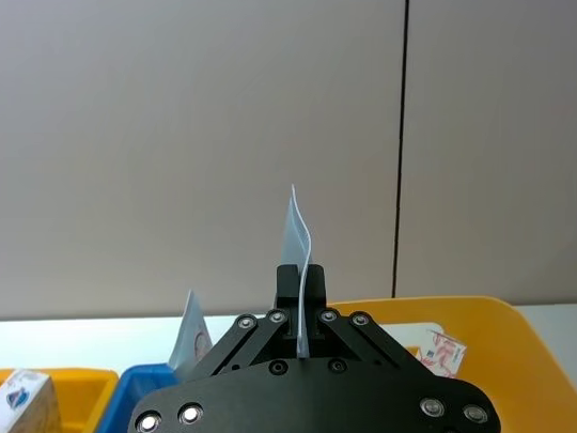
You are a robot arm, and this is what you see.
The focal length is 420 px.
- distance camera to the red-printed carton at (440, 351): 36.9 cm
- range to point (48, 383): 36.3 cm
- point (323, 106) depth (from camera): 43.4 cm
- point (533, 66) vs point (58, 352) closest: point (533, 66)
